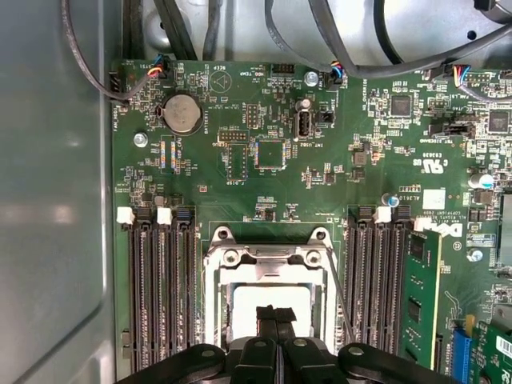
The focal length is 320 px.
grip width for the chip at pixel [401, 103] = 11 millimetres.
measured distance the green board at pixel [241, 174] to the chip at pixel [401, 103] = 99 millimetres.
